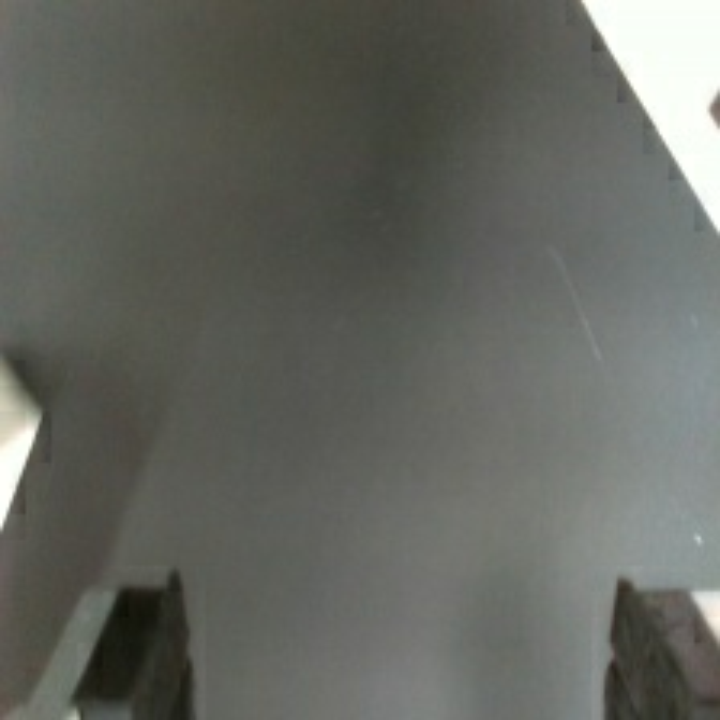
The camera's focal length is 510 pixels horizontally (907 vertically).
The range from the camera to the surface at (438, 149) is sixteen centimetres.
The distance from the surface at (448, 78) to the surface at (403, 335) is five centimetres.
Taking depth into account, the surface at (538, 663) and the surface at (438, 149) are ten centimetres apart.
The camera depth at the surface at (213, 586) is eighteen centimetres.
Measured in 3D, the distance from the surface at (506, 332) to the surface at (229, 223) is nine centimetres.
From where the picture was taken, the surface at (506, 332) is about sixteen centimetres away.
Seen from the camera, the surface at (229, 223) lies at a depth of sixteen centimetres.
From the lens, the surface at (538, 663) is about seventeen centimetres away.
